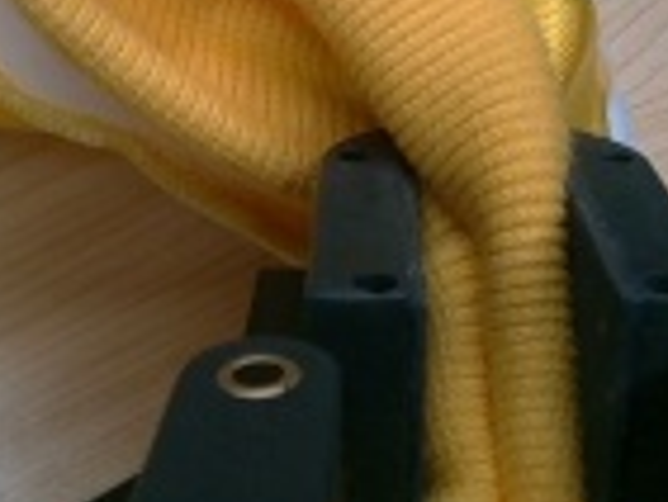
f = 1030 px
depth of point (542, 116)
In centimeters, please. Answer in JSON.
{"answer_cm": 9.3}
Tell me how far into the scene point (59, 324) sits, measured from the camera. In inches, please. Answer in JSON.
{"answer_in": 7.7}
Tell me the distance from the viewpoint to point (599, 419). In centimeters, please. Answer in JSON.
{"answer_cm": 8.1}
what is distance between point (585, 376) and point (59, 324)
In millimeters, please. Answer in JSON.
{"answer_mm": 132}
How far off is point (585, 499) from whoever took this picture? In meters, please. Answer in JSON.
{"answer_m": 0.086}
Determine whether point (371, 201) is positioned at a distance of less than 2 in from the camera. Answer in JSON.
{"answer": false}
